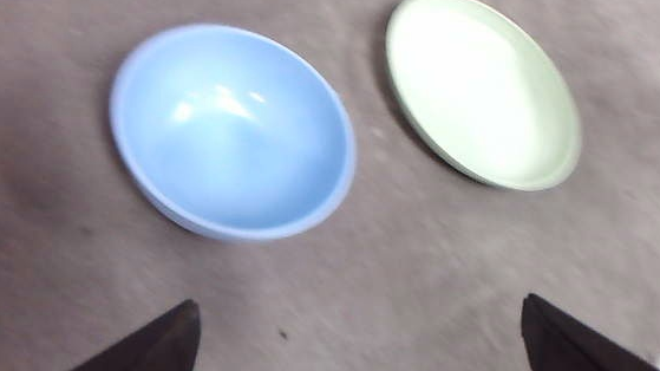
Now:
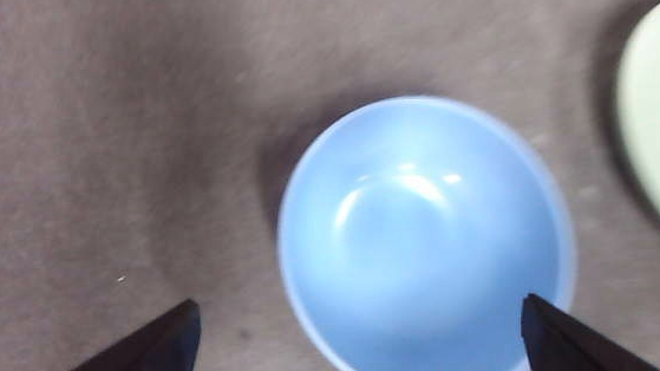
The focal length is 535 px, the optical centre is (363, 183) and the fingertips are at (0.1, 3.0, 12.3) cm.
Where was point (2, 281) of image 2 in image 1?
out of view
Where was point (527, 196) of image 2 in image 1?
[319, 108]
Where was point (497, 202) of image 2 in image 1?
[298, 117]
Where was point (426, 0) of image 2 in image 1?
out of view
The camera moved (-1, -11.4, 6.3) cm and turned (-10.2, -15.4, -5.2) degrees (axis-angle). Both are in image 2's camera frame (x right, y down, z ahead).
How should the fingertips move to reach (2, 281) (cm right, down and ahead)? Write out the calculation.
Same point in image 1: out of view, so can't triangulate
Estimated depth ≈ 24.5 cm
Right of the camera = (x − centre x) × depth / focal length = (2 − 363) × 24.5 / 535 = -16.5 cm
Down from the camera = (y − centre y) × depth / focal length = (281 − 183) × 24.5 / 535 = 4.5 cm
Offset = (right, down, depth) − fingertips = (-16.5, 4.5, 24.5) − (0.1, 3.0, 12.3) = (-16.6, 1.5, 12.2) cm
Between the fingers? no
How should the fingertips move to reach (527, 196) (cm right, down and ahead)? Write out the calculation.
Same point in image 1: (319, 108)
Lens distortion: small
Without the rotation = (319, 108) rotated by (10.2, 15.4, 5.2) degrees = (478, 8)
Disparity in y = 8 − 196 = -188 px
Pixels from centre = 8 − 183 = -175 px
Depth = (focal length × move down − pixels from centre × move ahead) / disparity = (535 × (-11.4) − (-175) × 6.3) / (-188) = (-6099 − (-1102.5)) / (-188) = -4996.5 / (-188) = 26.6 cm
Right of the camera = (x − centre x) × depth / focal length = (527 − 363) × 26.6 / 535 = 8.2 cm
Down from the camera = (y − centre y) × depth / focal length = (196 − 183) × 26.6 / 535 = 0.6 cm
Offset = (right, down, depth) − fingertips = (8.2, 0.6, 26.6) − (0.1, 3.0, 12.3) = (8.1, -2.4, 14.3) cm
Between the fingers? no
